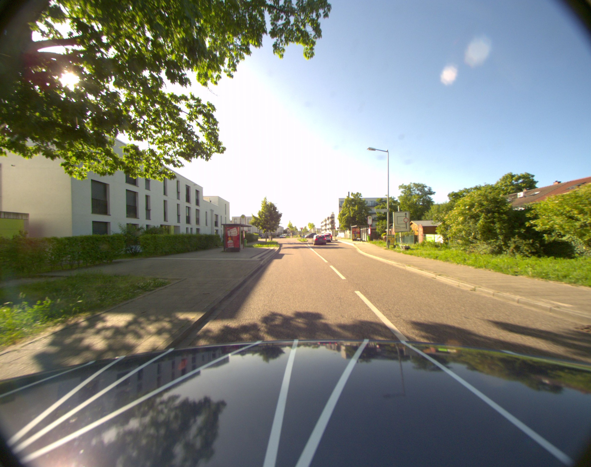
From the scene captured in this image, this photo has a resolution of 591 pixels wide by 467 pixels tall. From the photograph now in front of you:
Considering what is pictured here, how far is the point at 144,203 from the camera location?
1930 centimetres

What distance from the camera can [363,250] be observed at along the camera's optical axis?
18.1 m

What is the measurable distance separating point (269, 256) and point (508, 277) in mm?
11799

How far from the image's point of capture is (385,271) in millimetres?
8899

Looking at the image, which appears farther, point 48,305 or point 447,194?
point 447,194

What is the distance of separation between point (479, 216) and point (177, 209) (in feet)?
91.4

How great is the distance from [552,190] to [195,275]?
149 feet

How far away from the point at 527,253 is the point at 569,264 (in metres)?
1.41

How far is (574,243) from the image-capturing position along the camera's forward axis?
8.38 metres

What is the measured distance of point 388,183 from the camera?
685 inches

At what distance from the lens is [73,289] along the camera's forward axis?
538 cm

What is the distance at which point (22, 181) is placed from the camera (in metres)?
12.6

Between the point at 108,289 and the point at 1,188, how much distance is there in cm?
1496

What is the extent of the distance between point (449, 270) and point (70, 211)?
20691mm

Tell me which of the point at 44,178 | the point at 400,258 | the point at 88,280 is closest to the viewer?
the point at 88,280

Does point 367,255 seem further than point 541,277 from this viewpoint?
Yes

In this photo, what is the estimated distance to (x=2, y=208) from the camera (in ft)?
41.3

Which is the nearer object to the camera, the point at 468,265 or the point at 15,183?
the point at 468,265

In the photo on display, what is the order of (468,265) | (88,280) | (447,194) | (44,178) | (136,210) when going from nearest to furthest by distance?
(88,280)
(468,265)
(44,178)
(136,210)
(447,194)

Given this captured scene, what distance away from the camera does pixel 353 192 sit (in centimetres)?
5054

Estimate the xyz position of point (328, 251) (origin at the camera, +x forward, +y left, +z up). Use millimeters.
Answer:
(19098, -2907, -1436)

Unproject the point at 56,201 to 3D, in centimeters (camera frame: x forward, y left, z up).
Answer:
(1270, 1467, 209)

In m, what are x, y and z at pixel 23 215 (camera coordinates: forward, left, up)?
(12.65, 16.64, 1.25)
